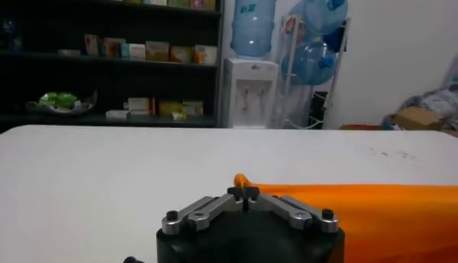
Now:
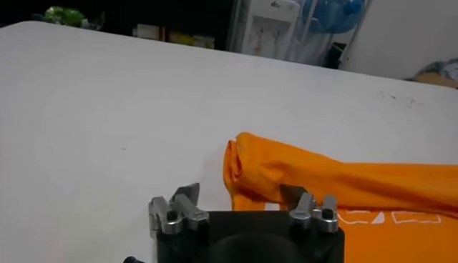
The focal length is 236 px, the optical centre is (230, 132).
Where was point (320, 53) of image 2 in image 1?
[305, 101]
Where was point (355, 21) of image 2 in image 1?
[331, 72]
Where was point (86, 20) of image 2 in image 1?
[78, 101]
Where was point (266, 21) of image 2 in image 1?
[249, 82]
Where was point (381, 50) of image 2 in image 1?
[361, 92]
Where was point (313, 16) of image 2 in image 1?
[292, 72]
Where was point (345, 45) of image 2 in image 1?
[326, 93]
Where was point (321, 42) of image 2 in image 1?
[304, 92]
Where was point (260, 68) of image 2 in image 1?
[249, 142]
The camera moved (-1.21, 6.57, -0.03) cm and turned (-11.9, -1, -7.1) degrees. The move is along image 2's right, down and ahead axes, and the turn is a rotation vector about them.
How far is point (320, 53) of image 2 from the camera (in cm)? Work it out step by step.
Match in image 1: (305, 101)
Lens distortion: small
Without the rotation = (305, 101) rotated by (11.9, 1, 7.1) degrees = (320, 59)
Disparity in y = 59 - 53 = 6 px, too small to triangulate
Depth: about 191.2 cm
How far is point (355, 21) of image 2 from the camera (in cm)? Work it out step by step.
Match in image 1: (331, 72)
Lens distortion: small
Without the rotation = (331, 72) rotated by (11.9, 1, 7.1) degrees = (354, 30)
Disparity in y = 30 - 21 = 9 px, too small to triangulate
Depth: about 136.6 cm
